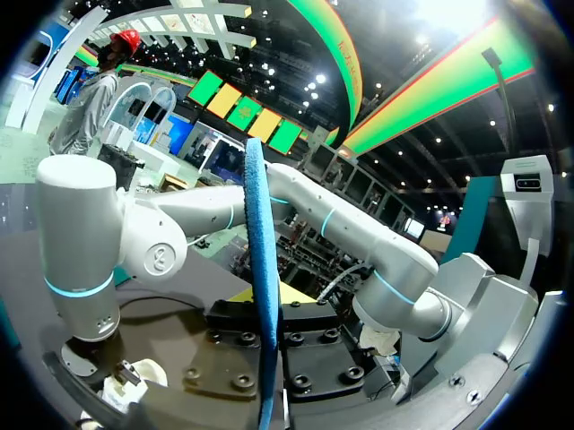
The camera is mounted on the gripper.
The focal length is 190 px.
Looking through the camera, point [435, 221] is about 586 centimetres away.
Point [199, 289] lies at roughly 70 centimetres from the camera.
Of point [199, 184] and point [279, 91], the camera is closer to point [199, 184].
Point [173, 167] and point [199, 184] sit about 256 centimetres from each other.
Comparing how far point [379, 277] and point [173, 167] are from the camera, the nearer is point [379, 277].
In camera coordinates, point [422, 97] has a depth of 270 centimetres.
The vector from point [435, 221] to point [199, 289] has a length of 845 centimetres.
